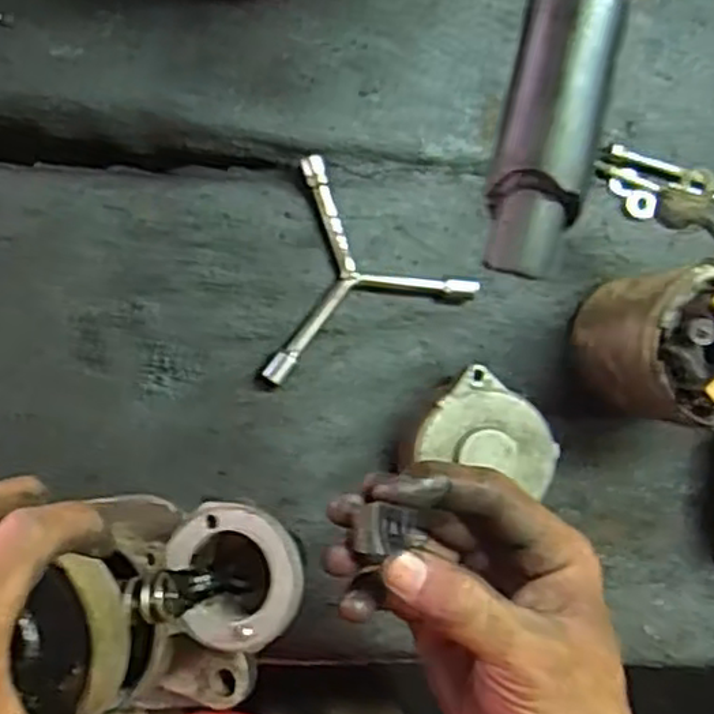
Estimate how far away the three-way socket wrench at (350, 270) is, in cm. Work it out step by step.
Opposite edges: (300, 159), (300, 361)
Real size across the view ≈ 11.2 cm
Size in the image = 361 - 159 = 202 px
Focal length ≈ 870 px
Depth = focal length * real size / size in the image = 870 * 11.2 / 202 = 48.2 cm
